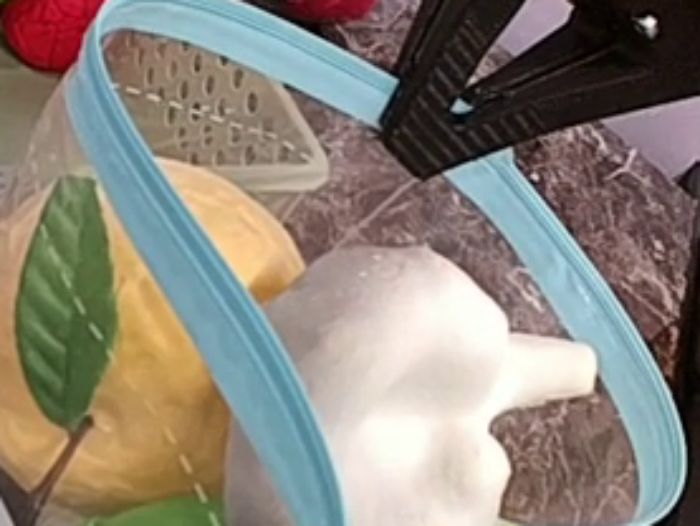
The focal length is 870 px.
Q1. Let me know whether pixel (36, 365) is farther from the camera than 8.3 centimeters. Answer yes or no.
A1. Yes

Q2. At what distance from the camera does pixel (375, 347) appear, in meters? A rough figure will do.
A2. Looks like 0.14 meters.

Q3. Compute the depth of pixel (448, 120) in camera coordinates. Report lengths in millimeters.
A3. Roughly 192 millimeters.

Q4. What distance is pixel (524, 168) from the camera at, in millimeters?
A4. The depth is 562 millimeters.

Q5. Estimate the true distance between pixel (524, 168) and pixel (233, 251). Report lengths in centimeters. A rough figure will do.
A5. approx 43 centimeters

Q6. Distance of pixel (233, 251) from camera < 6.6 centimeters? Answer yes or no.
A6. No

